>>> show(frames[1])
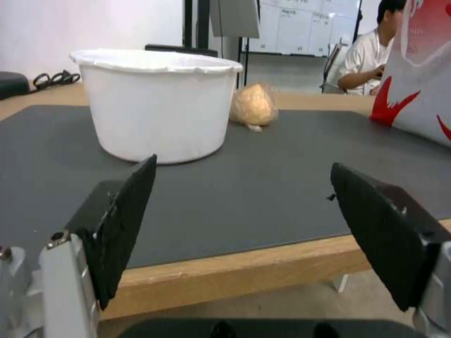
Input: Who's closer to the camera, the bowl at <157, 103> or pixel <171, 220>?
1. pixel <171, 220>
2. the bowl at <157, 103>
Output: 1
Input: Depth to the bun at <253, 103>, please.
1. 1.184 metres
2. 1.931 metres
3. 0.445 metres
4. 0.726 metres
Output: 3
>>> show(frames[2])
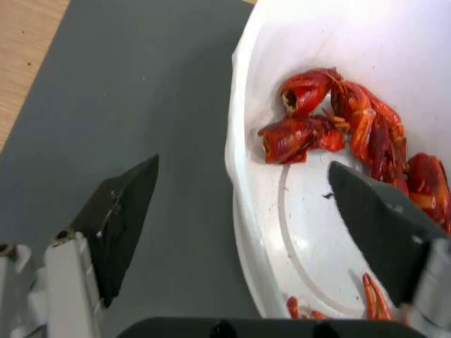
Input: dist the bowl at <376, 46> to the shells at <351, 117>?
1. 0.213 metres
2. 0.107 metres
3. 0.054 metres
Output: 3
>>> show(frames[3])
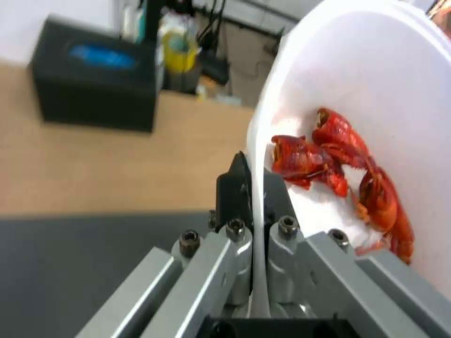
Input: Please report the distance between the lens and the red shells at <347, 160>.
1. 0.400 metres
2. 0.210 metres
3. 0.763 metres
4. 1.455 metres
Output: 2
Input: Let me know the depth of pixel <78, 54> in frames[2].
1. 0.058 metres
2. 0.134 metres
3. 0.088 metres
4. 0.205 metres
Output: 4
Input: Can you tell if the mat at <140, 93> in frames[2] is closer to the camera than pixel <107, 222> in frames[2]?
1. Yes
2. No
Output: 2
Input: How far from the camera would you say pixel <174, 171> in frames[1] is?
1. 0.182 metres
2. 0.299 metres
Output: 2
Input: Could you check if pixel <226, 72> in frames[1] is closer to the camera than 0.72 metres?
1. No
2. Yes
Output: 2
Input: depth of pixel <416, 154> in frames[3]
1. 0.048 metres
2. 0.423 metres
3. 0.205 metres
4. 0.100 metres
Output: 3
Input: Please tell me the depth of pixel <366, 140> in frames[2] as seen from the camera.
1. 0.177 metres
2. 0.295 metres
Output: 1
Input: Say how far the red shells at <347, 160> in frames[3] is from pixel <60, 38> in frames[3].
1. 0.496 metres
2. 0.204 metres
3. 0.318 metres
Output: 1
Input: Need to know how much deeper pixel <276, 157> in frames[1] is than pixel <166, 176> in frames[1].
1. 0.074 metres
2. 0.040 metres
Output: 1
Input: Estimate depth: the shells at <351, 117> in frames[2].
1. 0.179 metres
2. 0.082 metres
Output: 1
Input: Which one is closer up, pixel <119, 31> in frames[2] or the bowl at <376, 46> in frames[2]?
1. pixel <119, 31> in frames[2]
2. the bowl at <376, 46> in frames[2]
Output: 2
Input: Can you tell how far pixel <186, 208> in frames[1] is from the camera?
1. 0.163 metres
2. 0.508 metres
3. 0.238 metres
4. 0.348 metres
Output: 3
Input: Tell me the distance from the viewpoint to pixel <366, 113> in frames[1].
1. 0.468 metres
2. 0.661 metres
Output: 2
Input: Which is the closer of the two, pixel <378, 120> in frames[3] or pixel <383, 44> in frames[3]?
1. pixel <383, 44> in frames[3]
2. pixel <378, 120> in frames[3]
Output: 1
